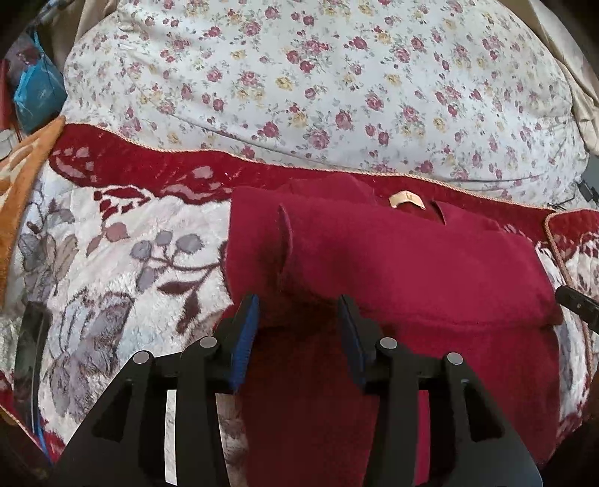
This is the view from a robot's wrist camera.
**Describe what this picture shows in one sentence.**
Two black gripper fingers reach toward a partly folded dark red garment lying on a plush patterned blanket, with floral fabric behind it.

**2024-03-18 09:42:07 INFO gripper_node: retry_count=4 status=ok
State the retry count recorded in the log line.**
The retry count is 4.

**Which object has the greater depth, the red garment at column 393, row 270 or the floral quilt at column 318, row 82?**
The floral quilt

**Given 20 centimetres, is the tan label at column 406, row 199 nearer the camera than that? Write 1 for yes and 0 for no.**
0

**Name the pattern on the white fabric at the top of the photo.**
Small pink and yellow flowers

**how far away is the plush blanket at column 112, row 270 from the camera in this shot
Round it. Spell it out.**
Seventeen centimetres

